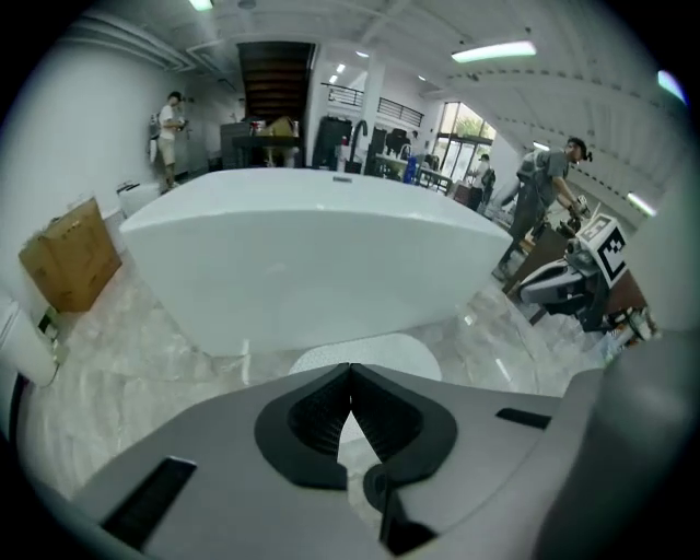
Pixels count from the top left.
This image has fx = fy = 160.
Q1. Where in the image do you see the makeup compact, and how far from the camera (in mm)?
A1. not visible

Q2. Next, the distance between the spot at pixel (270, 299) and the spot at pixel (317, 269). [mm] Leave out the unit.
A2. 164

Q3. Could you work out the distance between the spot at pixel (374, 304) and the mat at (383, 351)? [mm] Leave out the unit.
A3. 286

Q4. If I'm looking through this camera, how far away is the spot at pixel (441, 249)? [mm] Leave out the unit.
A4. 504

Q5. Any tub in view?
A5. yep

